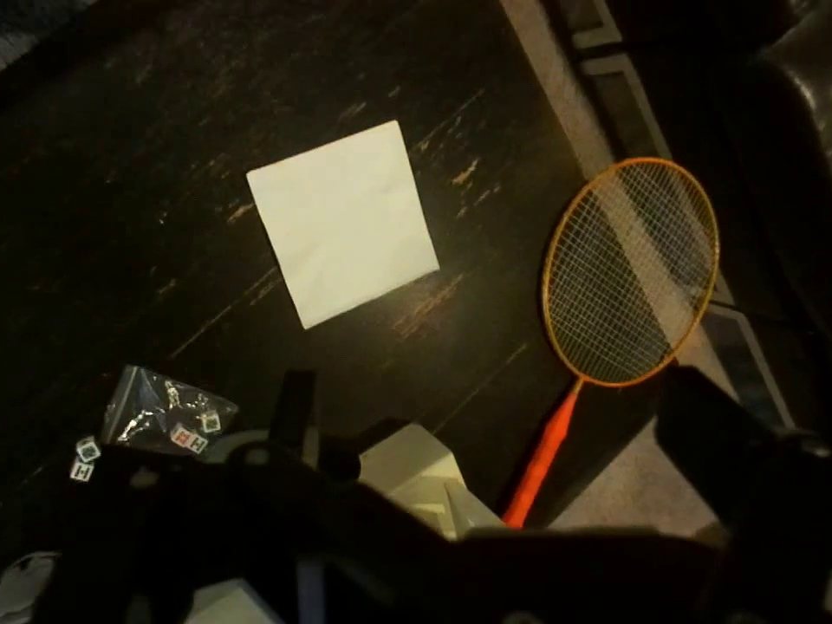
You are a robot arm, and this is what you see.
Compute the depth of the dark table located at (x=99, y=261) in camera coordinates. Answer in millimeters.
Estimated at 580 millimeters.
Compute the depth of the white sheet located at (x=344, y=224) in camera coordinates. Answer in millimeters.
Estimated at 662 millimeters.
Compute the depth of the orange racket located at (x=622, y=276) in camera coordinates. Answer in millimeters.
Estimated at 801 millimeters.
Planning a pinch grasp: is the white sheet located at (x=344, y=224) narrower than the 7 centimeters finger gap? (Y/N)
N
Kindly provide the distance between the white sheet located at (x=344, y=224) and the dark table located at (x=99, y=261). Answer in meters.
That's roughly 0.239 meters.
